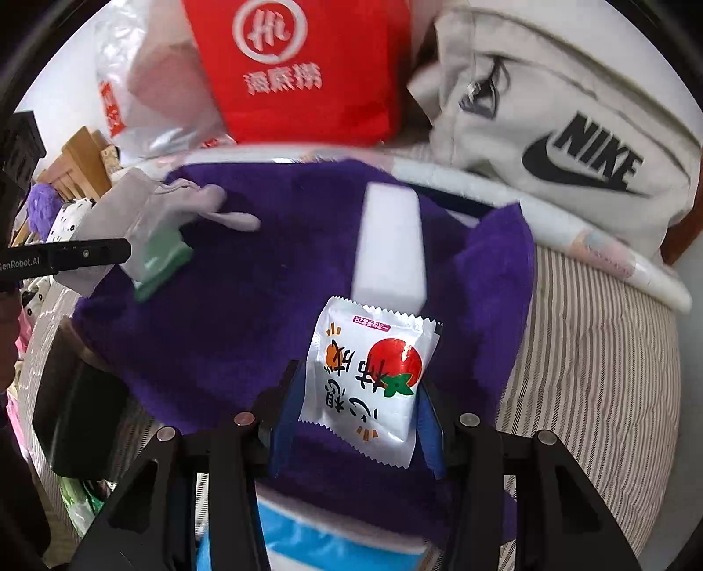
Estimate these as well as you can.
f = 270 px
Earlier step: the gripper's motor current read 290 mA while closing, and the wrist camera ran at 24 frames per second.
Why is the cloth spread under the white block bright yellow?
The cloth is actually purple, not yellow.
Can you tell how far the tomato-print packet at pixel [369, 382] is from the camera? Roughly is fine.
103mm
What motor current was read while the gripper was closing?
290 mA
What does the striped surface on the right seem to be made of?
It seems to be made of woven fabric.
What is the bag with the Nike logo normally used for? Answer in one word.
Carrying
